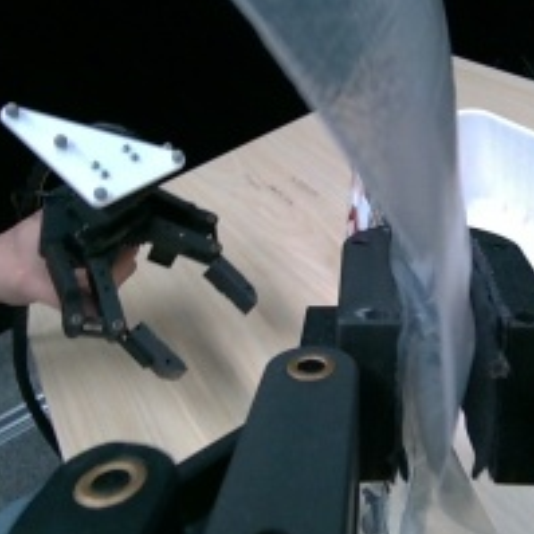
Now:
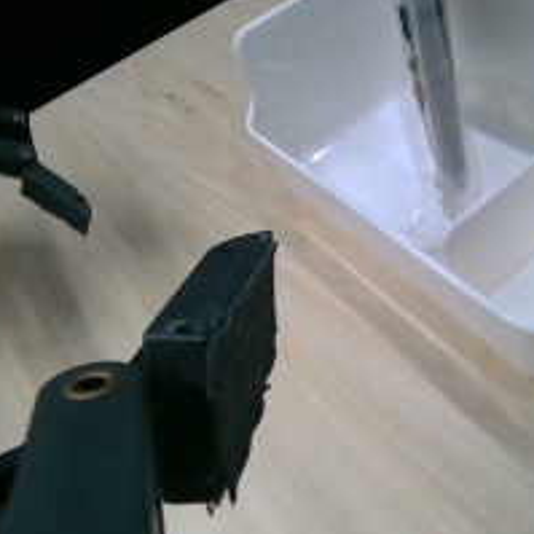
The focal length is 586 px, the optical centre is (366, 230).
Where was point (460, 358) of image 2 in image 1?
hidden
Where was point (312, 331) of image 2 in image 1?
hidden
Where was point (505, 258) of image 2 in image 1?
hidden
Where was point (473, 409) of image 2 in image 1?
hidden
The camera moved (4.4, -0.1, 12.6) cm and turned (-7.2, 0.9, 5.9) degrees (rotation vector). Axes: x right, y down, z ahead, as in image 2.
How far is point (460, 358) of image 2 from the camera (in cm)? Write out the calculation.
Match in image 1: hidden, so can't triangulate
Depth by eye ~ 25.0 cm
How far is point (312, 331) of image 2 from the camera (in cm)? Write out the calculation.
Match in image 1: hidden, so can't triangulate
Depth by eye ~ 27.9 cm
